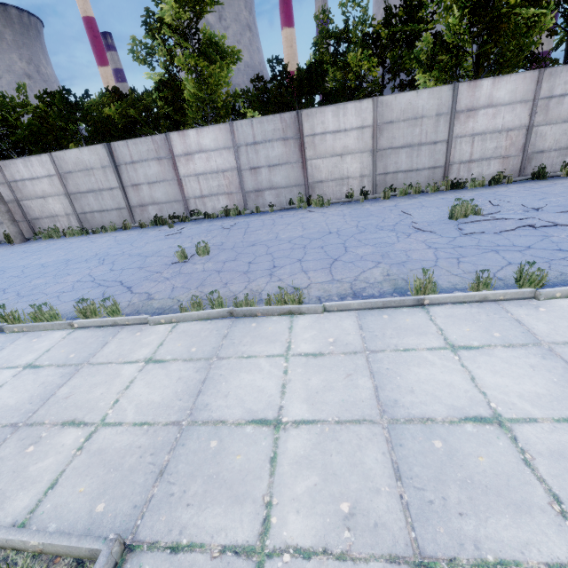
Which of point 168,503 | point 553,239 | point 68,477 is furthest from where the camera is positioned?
point 553,239

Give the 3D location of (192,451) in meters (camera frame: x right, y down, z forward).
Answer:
(-0.86, 1.57, 2.66)

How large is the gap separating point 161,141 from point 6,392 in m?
11.8

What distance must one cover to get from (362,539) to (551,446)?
5.57 ft

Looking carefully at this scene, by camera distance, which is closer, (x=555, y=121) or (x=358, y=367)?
(x=358, y=367)

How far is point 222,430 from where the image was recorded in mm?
2814

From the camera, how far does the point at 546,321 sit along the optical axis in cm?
361

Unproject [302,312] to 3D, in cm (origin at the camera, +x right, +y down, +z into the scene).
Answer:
(29, 46, 454)

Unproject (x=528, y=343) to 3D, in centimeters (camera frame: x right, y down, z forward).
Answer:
(285, 70, 331)

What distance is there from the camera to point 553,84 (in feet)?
33.8

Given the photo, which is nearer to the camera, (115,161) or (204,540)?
(204,540)

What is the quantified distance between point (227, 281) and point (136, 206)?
34.2ft

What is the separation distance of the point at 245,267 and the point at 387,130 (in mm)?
8871

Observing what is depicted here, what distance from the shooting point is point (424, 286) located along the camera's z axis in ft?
14.7

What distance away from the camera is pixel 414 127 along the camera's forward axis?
441 inches

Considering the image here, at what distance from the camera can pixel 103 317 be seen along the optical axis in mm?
5453

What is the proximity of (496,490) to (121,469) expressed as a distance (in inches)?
121

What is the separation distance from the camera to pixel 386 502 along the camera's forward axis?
81.7 inches

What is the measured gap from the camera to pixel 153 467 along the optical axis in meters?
2.57

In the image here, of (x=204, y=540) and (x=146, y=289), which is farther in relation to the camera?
(x=146, y=289)

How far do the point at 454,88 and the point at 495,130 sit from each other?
7.88 ft

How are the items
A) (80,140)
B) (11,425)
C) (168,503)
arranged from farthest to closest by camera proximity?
(80,140), (11,425), (168,503)

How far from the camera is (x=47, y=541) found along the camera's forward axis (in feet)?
6.63
